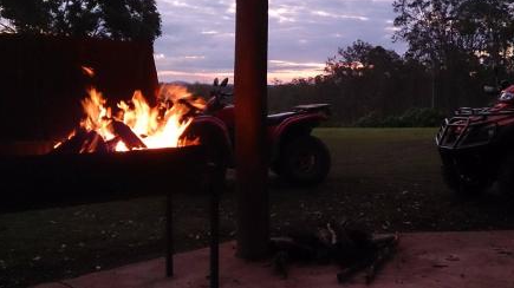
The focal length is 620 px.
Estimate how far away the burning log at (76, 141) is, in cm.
345.0
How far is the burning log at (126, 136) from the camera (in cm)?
369.3
